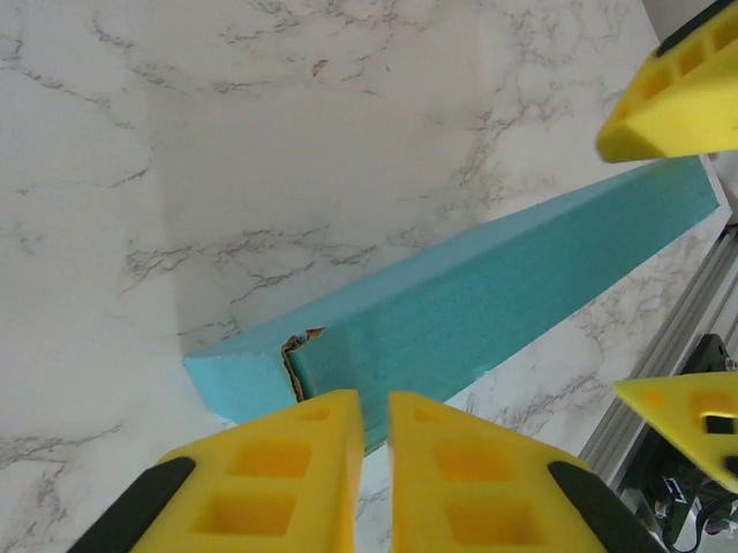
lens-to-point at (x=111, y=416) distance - 18.0cm.
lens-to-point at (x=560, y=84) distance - 37.3cm.
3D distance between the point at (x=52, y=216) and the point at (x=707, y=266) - 56.4cm.
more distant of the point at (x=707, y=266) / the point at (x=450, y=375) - The point at (x=707, y=266).
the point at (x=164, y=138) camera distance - 20.5cm.
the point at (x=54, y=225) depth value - 17.9cm.
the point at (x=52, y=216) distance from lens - 17.9cm.
